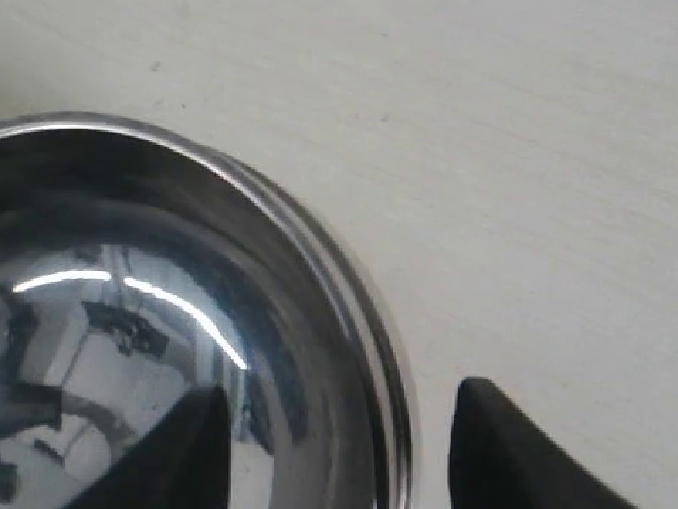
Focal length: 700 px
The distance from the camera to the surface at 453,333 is 19.7cm.
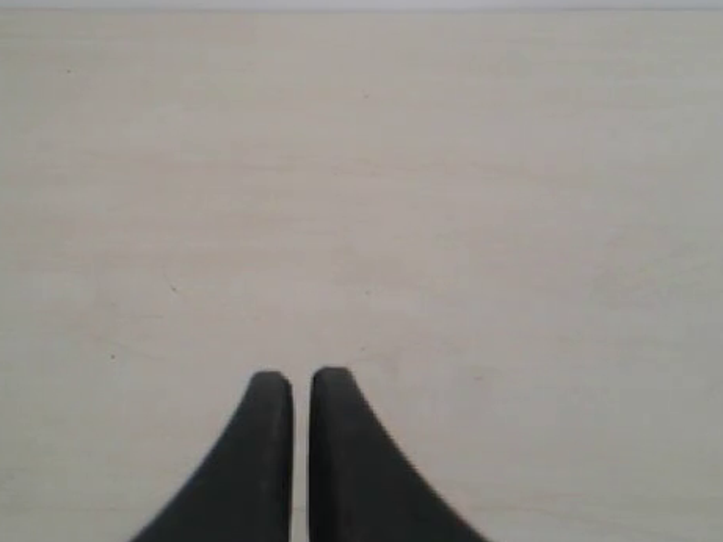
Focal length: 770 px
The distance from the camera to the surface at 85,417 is 32.1cm.
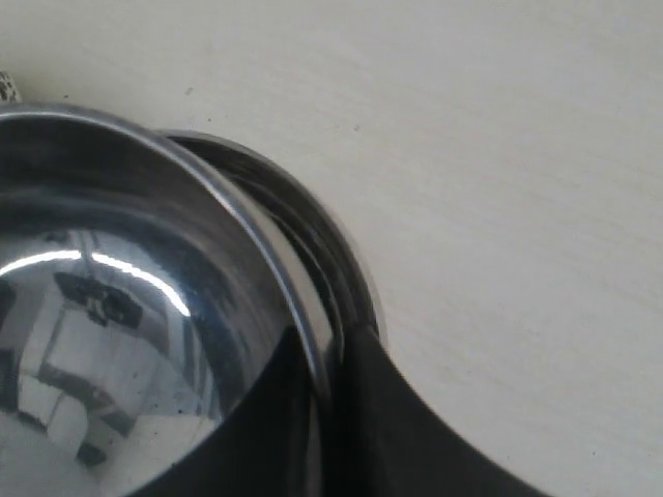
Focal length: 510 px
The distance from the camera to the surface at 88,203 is 14.5cm.
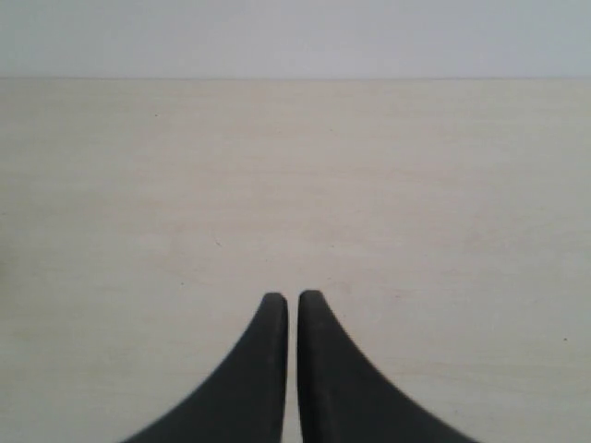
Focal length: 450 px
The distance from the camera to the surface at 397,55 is 62.3cm.
